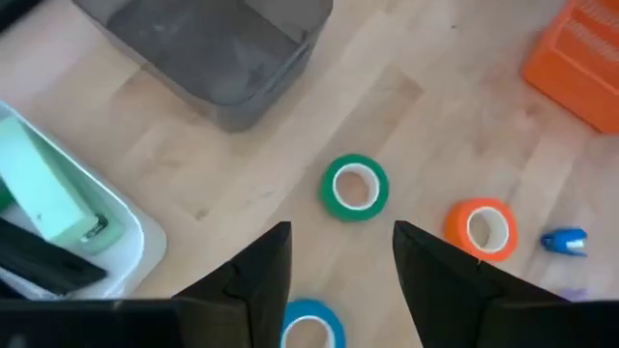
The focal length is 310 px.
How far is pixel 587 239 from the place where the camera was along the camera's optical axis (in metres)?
0.33

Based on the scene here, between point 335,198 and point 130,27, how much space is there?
0.26m

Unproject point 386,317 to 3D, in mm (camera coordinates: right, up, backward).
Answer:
(68, -128, -283)

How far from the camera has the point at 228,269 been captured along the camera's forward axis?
7.0cm

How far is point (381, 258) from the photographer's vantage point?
29.4 cm

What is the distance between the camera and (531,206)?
33.1cm

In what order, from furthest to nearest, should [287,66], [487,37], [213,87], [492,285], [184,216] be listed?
[487,37] > [213,87] > [184,216] > [287,66] > [492,285]

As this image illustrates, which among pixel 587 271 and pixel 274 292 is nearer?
pixel 274 292

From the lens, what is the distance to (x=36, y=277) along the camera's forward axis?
0.22 meters

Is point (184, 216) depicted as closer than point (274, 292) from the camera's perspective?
No

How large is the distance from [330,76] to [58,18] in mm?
270

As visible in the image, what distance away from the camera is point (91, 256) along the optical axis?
25.4 cm

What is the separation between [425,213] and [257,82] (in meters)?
0.21

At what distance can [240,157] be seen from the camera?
11.61 inches

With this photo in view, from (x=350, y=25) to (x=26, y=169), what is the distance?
0.32 meters

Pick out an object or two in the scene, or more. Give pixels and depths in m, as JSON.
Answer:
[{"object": "blue tape", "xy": [311, 327], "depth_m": 0.271}, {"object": "green stapler", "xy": [44, 197], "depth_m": 0.211}]

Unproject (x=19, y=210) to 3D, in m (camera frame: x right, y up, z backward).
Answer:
(-0.238, -0.027, -0.253)

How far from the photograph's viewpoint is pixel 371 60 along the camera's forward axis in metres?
0.34
